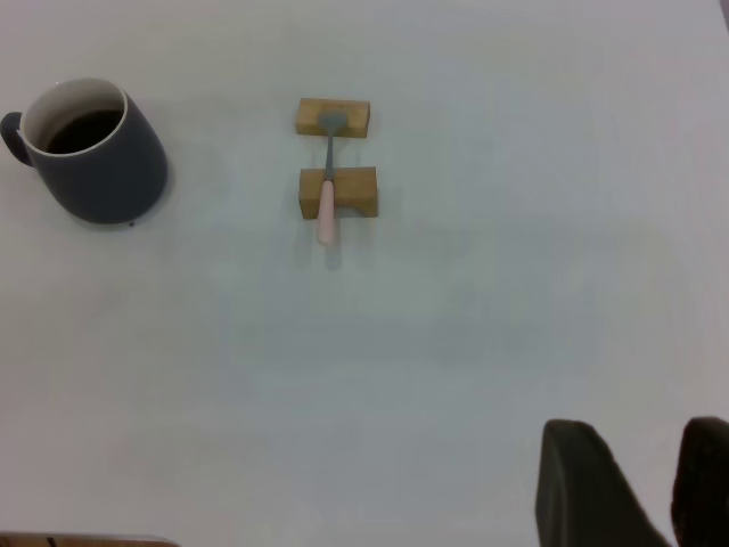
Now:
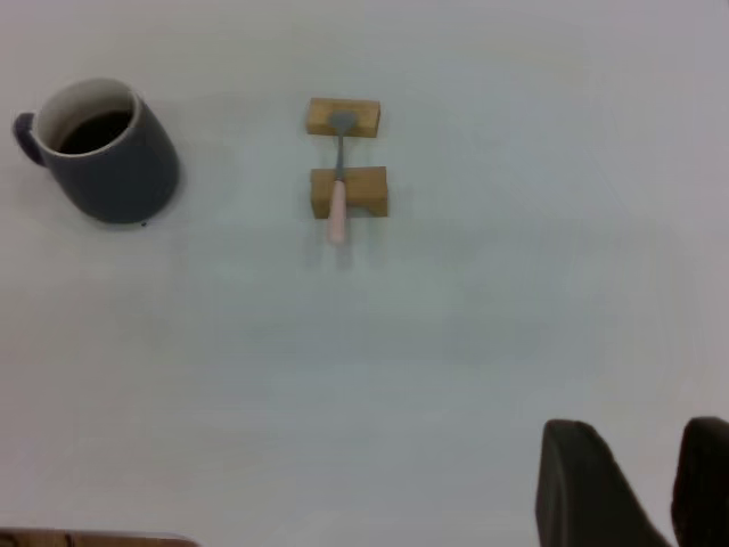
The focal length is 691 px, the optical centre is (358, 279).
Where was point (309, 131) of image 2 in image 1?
[298, 131]
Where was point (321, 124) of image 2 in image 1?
[311, 125]
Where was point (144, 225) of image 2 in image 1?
[131, 224]
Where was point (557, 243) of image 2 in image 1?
[546, 243]
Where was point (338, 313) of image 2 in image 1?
[327, 314]
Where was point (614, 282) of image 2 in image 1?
[603, 282]
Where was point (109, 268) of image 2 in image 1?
[97, 268]
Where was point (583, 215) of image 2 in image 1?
[573, 216]
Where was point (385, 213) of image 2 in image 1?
[375, 213]
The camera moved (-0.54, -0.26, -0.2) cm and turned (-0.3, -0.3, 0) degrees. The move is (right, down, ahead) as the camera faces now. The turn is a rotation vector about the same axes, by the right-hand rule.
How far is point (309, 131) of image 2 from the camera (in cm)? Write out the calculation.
Same point in image 1: (298, 131)
Lens distortion: small
Corrected for the turn = (298, 131) rotated by (0.3, 0.3, 0) degrees = (302, 127)
Parallax in x = 302 - 309 = -7 px, too small to triangulate
Depth ~ 59.4 cm
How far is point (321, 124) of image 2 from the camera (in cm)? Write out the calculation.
Same point in image 1: (311, 125)
Lens distortion: small
Corrected for the turn = (311, 125) rotated by (0.3, 0.3, 0) degrees = (315, 121)
Parallax in x = 315 - 321 = -6 px, too small to triangulate
Depth ~ 58.4 cm
